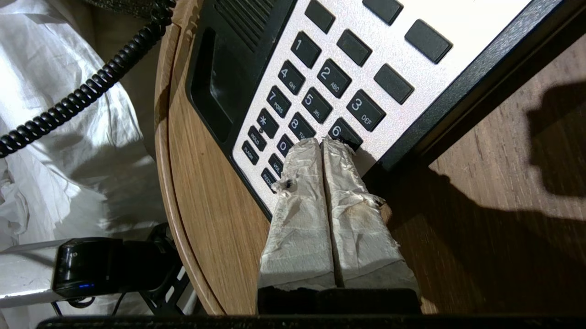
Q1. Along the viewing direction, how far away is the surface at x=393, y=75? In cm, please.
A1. roughly 10.7 centimeters

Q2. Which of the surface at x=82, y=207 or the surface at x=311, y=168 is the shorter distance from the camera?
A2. the surface at x=311, y=168

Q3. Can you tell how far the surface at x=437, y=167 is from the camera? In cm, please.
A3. roughly 14.3 centimeters

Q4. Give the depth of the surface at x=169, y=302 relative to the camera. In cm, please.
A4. roughly 54.8 centimeters

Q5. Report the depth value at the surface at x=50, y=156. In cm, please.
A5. roughly 45.5 centimeters

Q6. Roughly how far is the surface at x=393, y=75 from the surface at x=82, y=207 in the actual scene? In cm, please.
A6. roughly 65.7 centimeters

